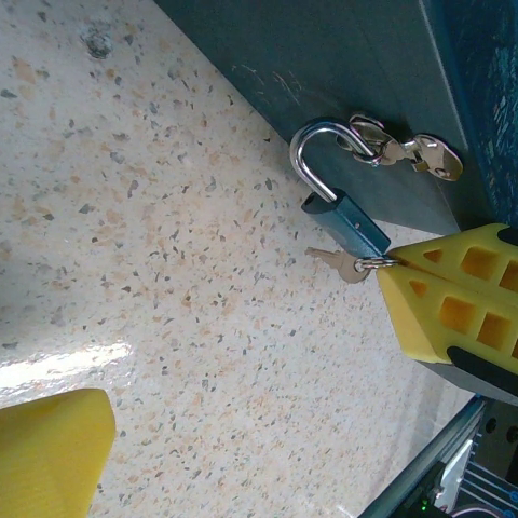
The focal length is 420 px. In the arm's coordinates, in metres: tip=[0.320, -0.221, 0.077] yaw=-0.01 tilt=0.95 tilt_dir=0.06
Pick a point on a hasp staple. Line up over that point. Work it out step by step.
Hasp staple: pixel (369, 134)
Going straight down, the gripper lands at: (145, 318)
Error right in the image ≈ 0.048 m
Error up in the image ≈ 0.053 m
Image right, in the arm's axes = (cos(yaw), sin(yaw)) = (cos(-0.01), sin(-0.01)) = (1.000, -0.010)
Image up, in the arm's axes = (-sin(yaw), cos(yaw)) = (0.010, 1.000)
Move = error right · image right + error up · image up = 0.048 · (1.000, -0.010) + 0.053 · (0.010, 1.000) = (0.049, 0.053) m
New position = tip + move = (0.320, -0.221) + (0.049, 0.053) = (0.369, -0.168) m
Length of the move = √(0.049² + 0.053²) = 0.072 m
Lined up before moving (within 0.02 m)? 0.072 ≥ 0.02, so no
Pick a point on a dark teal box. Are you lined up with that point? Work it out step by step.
Dark teal box: pixel (345, 65)
Going straight down, the gripper lands at: (145, 318)
Error right in the image ≈ 0.032 m
Error up in the image ≈ 0.070 m
Image right, in the arm's axes = (cos(yaw), sin(yaw)) = (cos(-0.01), sin(-0.01)) = (1.000, -0.010)
Image up, in the arm's axes = (-sin(yaw), cos(yaw)) = (0.010, 1.000)
Move = error right · image right + error up · image up = 0.032 · (1.000, -0.010) + 0.070 · (0.010, 1.000) = (0.033, 0.070) m
New position = tip + move = (0.320, -0.221) + (0.033, 0.070) = (0.353, -0.151) m
Length of the move = √(0.033² + 0.070²) = 0.077 m
Lined up (within 0.02 m)? 0.077 ≥ 0.02, so no
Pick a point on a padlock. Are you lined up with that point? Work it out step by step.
Padlock: pixel (345, 221)
Going straight down, the gripper lands at: (145, 318)
Error right in the image ≈ 0.049 m
Error up in the image ≈ 0.025 m
Image right, in the arm's axes = (cos(yaw), sin(yaw)) = (cos(-0.01), sin(-0.01)) = (1.000, -0.010)
Image up, in the arm's axes = (-sin(yaw), cos(yaw)) = (0.010, 1.000)
Move = error right · image right + error up · image up = 0.049 · (1.000, -0.010) + 0.025 · (0.010, 1.000) = (0.049, 0.025) m
New position = tip + move = (0.320, -0.221) + (0.049, 0.025) = (0.369, -0.196) m
Length of the move = √(0.049² + 0.025²) = 0.055 m
Lined up (within 0.02 m)? 0.055 ≥ 0.02, so no
